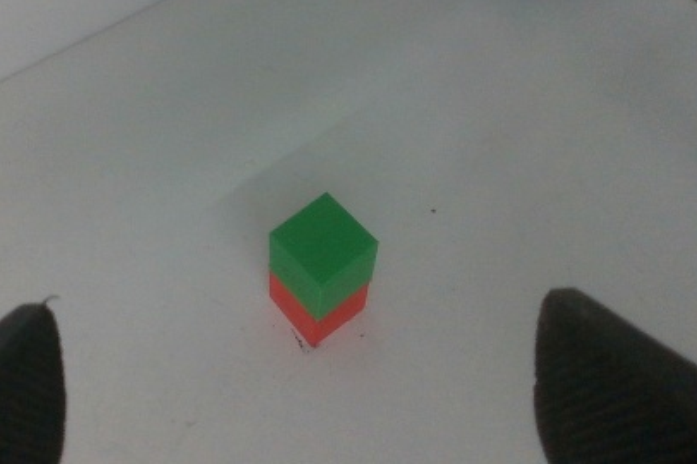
Question: Can you tell how far the small matte green cube is from the camera? [millimeters]
Answer: 485

Question: Can you confirm the small matte green cube lies to the right of the end effector? Reply YES or NO.
Answer: YES

